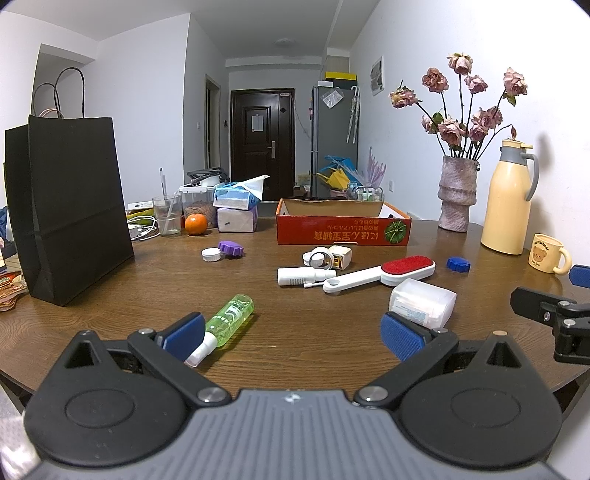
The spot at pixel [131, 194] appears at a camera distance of 108.8 in.
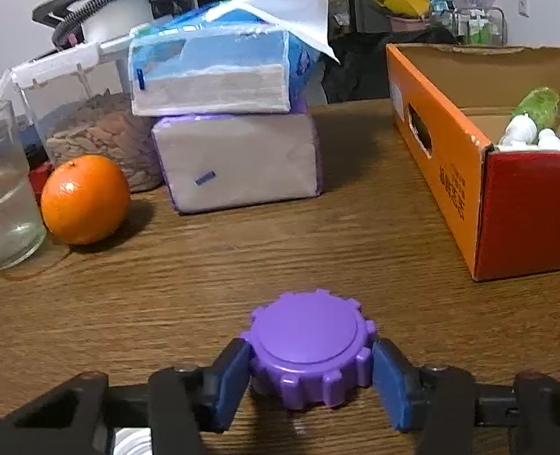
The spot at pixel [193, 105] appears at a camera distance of 9.9 in.
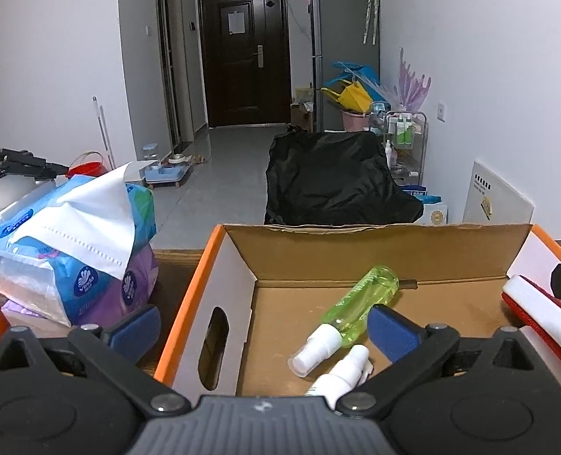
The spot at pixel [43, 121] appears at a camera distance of 83.0 in.
